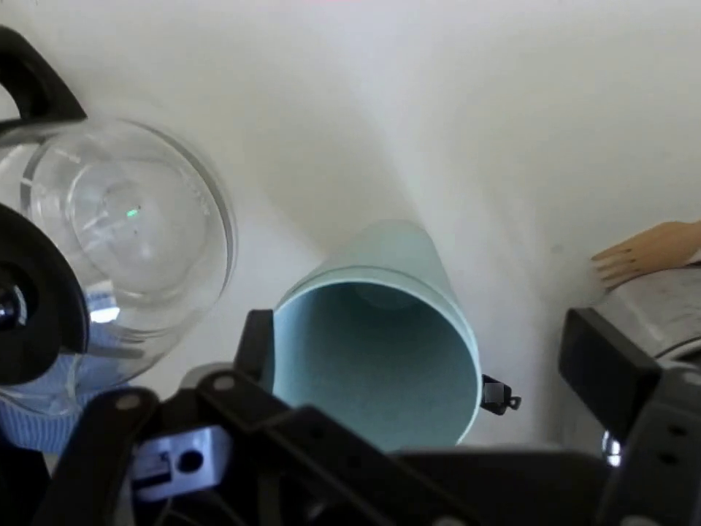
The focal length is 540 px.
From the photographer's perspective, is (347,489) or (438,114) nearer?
(347,489)

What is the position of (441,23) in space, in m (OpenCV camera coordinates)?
(0.048, -0.128, 0.290)

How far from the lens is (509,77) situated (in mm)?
294

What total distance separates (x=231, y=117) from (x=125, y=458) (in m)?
0.267

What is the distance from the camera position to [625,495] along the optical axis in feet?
0.251

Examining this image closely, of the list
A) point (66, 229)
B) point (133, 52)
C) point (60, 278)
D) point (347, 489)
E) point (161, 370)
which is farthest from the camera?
point (161, 370)

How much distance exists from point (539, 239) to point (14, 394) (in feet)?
0.960

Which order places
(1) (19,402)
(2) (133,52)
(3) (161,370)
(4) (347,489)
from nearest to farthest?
(4) (347,489), (1) (19,402), (2) (133,52), (3) (161,370)

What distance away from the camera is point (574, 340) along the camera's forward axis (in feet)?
0.515

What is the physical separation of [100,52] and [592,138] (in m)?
0.292

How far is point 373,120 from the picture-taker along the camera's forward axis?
31.2cm

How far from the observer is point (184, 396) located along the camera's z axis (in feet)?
0.379

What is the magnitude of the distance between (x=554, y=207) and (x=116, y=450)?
279 millimetres

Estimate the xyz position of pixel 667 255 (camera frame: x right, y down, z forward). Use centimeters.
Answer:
(17.7, -0.4, 31.1)

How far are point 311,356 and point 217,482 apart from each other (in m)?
0.126

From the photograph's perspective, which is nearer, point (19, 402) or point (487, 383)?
point (19, 402)

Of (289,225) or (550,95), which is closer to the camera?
(550,95)

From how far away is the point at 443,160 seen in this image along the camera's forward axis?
1.029 feet

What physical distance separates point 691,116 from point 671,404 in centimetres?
23.8

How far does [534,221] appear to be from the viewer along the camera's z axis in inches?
12.48

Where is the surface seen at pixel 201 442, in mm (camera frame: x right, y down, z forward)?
(-31, 38, 110)

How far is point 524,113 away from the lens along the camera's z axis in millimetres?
299

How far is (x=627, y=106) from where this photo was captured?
0.290 meters
